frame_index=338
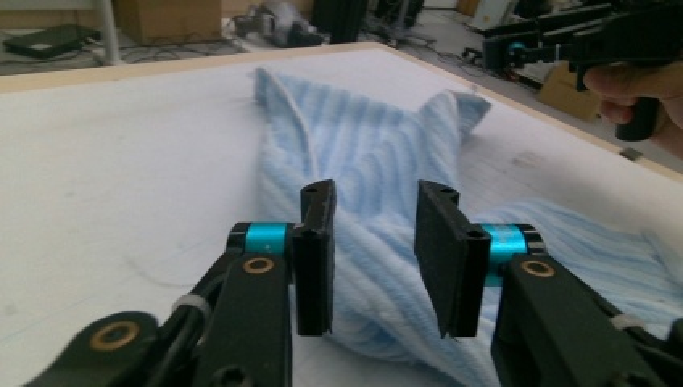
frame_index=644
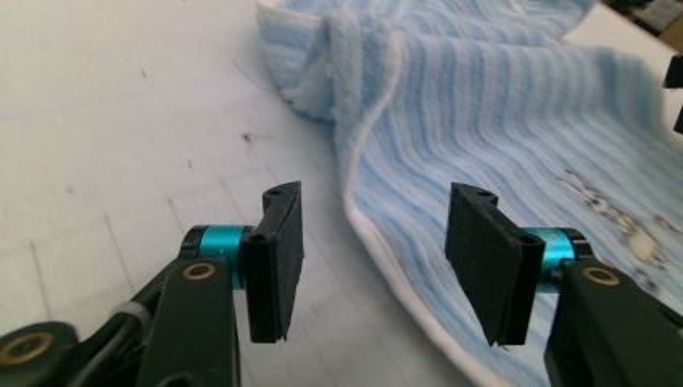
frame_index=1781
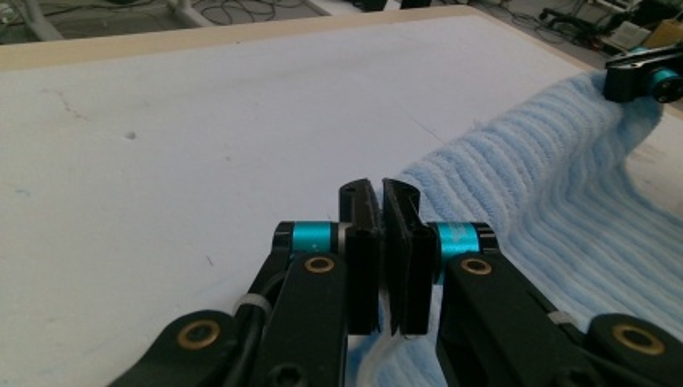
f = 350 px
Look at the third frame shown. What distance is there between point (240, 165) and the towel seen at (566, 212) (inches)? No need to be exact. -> 8 inches
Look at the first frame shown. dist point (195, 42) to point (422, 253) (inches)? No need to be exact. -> 97 inches
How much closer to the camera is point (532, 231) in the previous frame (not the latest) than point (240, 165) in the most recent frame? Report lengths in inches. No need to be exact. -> 5 inches
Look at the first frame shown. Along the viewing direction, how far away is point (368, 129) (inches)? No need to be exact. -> 12 inches
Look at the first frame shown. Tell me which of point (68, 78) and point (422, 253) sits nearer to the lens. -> Point (422, 253)
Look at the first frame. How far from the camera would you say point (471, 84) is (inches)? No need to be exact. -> 20 inches
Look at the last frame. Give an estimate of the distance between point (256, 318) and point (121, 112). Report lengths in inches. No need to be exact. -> 8 inches
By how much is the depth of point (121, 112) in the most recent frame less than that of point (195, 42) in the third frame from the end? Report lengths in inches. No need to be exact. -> 77 inches
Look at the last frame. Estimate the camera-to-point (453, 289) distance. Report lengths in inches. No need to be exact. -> 3 inches
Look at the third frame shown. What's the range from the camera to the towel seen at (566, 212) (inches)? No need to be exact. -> 9 inches
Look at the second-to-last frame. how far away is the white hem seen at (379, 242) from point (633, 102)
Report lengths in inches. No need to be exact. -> 9 inches
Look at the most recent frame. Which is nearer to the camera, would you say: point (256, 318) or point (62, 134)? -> Point (256, 318)
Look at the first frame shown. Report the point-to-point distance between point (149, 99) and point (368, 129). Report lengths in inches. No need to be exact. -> 7 inches
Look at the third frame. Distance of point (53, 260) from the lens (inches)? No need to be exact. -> 6 inches
